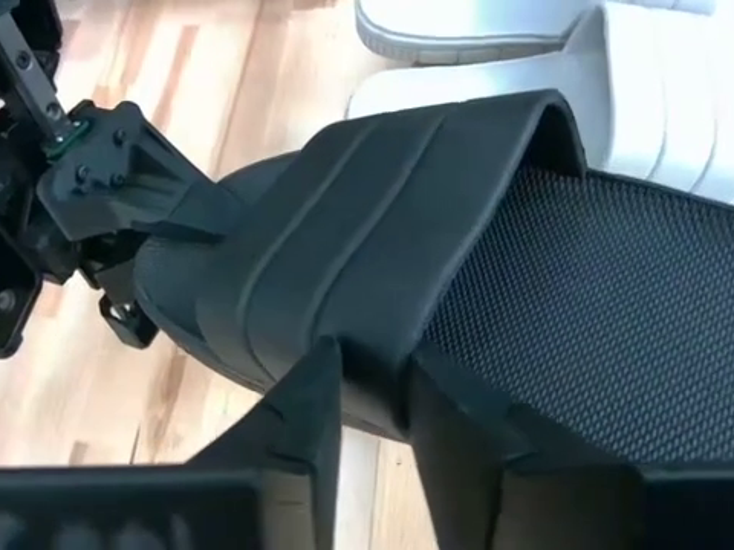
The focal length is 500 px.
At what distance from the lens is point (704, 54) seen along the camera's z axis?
0.241m

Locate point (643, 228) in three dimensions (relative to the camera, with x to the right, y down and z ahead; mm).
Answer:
(72, -12, 135)

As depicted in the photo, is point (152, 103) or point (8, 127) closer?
point (8, 127)

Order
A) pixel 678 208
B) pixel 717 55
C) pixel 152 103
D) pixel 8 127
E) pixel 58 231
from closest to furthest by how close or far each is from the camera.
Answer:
pixel 678 208, pixel 8 127, pixel 58 231, pixel 717 55, pixel 152 103

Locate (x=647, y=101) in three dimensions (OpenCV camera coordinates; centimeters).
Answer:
(12.6, -7.8, 23.0)

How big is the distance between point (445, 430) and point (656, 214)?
97 millimetres

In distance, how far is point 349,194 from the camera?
0.418 feet

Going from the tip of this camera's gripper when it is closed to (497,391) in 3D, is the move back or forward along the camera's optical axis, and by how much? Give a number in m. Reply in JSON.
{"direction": "back", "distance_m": 0.031}

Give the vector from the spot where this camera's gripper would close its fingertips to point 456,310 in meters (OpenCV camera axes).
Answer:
(0.018, -0.009, 0.014)

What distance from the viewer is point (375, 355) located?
0.323 feet

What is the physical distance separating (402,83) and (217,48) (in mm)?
223

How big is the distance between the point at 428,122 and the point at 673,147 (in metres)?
0.156

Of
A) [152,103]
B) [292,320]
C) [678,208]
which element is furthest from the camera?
[152,103]

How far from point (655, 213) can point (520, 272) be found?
0.041m

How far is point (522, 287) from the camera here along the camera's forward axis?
12.8 centimetres

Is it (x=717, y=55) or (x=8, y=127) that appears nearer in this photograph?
(x=8, y=127)

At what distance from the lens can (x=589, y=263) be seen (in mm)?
131

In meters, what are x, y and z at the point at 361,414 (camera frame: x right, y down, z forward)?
(-0.001, 0.030, 0.107)

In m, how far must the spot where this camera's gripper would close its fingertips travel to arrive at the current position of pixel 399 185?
0.041

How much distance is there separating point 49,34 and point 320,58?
25.8 centimetres

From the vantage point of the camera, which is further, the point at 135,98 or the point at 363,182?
the point at 135,98

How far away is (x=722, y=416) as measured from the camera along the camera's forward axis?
11.0cm

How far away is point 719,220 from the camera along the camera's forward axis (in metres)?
0.133

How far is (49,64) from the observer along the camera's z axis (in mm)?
180

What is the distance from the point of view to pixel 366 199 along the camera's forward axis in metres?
0.124

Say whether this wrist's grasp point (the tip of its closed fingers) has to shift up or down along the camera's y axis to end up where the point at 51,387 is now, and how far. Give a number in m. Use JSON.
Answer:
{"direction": "down", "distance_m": 0.060}

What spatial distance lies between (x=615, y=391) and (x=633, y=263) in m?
0.035
